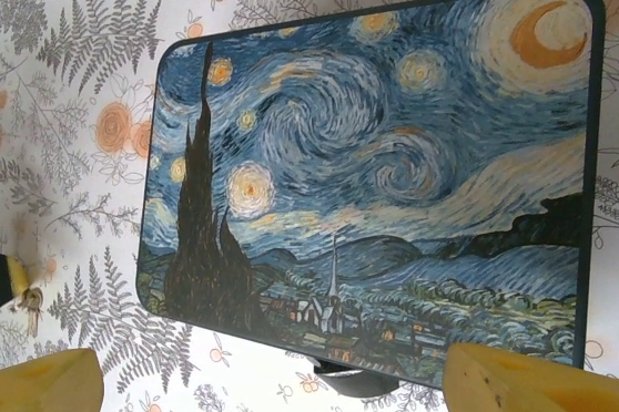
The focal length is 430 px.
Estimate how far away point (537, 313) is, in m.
0.122
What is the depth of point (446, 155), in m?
0.138
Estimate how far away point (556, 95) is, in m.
0.124
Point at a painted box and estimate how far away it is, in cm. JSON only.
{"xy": [374, 168], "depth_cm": 15.0}
